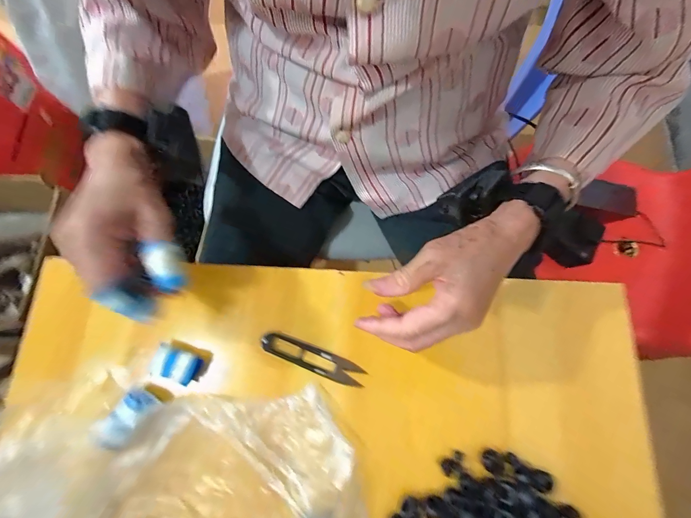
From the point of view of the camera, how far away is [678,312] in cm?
47.3

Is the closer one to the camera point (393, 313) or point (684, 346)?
point (393, 313)

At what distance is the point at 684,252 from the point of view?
0.508 m

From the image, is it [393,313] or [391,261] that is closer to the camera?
[393,313]

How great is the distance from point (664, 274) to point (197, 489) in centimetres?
75.8

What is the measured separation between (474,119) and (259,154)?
24.3cm

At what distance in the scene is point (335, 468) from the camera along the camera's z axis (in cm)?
25.4

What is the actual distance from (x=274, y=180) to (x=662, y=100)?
358 millimetres

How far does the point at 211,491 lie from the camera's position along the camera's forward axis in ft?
0.833

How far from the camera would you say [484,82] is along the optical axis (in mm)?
280

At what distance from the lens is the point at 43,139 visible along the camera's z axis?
72.8cm

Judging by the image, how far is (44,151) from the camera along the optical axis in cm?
73.0

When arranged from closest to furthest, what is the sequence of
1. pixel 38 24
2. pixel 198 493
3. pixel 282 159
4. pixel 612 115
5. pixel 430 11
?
pixel 430 11, pixel 612 115, pixel 198 493, pixel 282 159, pixel 38 24

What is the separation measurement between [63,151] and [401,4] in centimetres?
97.9

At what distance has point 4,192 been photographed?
0.727 m

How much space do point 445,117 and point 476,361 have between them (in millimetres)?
244

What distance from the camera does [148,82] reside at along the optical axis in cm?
26.7

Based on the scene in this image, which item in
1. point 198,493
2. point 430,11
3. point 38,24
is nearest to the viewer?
point 430,11

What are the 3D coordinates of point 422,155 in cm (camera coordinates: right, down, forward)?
(8.3, -11.2, 31.6)

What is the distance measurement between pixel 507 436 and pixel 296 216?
1.140ft

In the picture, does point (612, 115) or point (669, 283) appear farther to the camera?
point (669, 283)

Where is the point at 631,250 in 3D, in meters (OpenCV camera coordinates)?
(0.536, -0.015, 0.552)

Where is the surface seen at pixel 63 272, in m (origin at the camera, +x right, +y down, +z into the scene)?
(-0.289, 0.014, 0.301)
